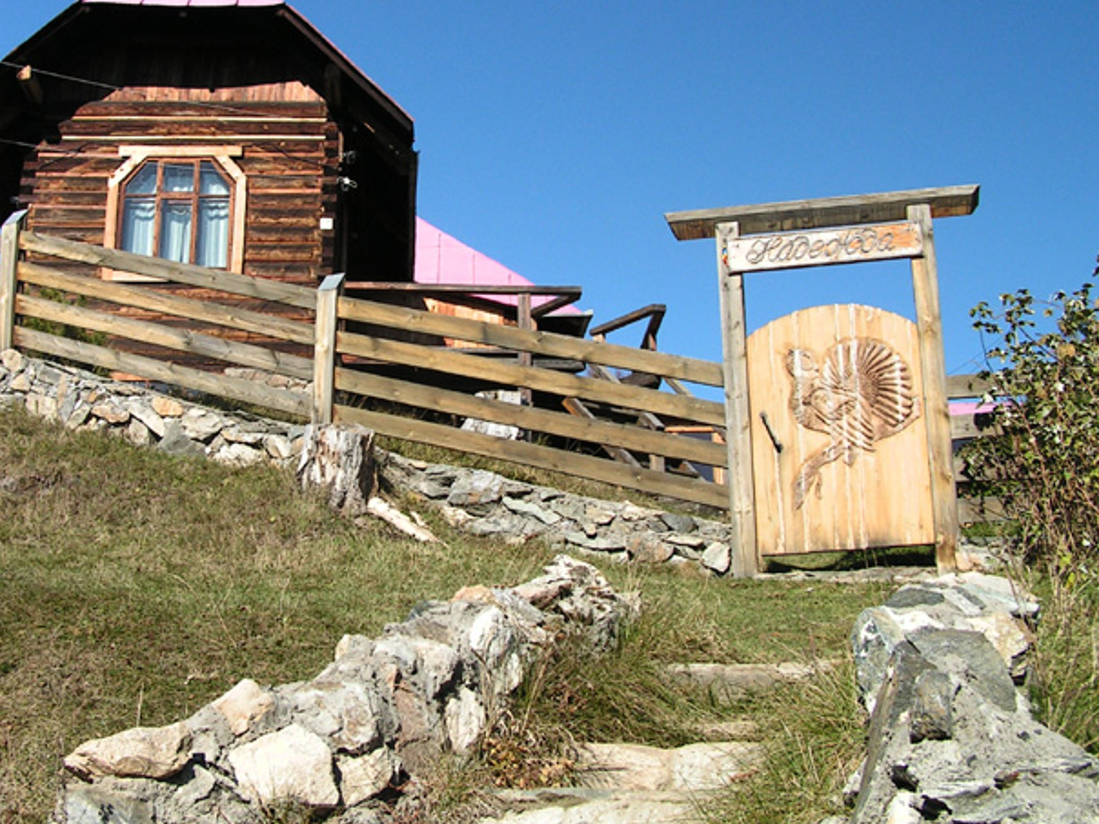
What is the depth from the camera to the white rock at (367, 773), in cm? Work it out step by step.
Edge pixels: (339, 780), (399, 768)
Actual span across the view ≈ 20.7 cm
Apparent span = √((399 - 339)² + (780 - 768)²) = 61 px
Focal length ≈ 1290 px
Distance = focal length · actual span / apparent span = 1290 · 20.7 / 61 = 437.8 cm
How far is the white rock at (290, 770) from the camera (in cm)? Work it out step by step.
Edge pixels: (227, 760), (332, 760)
Actual span across the view ≈ 34.6 cm
Apparent span = 332 - 227 = 105 px
Distance = focal length · actual span / apparent span = 1290 · 34.6 / 105 = 425.1 cm
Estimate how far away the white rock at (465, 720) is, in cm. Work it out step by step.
Edge pixels: (460, 687), (470, 748)
Actual span across the view ≈ 23.6 cm
Apparent span = √((470 - 460)² + (748 - 687)²) = 62 px
Distance = focal length · actual span / apparent span = 1290 · 23.6 / 62 = 491.0 cm
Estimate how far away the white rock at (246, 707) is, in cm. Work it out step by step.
Edge pixels: (229, 726), (271, 693)
Actual span across the view ≈ 18.4 cm
Apparent span = √((271 - 229)² + (726 - 693)²) = 53 px
Distance = focal length · actual span / apparent span = 1290 · 18.4 / 53 = 447.8 cm
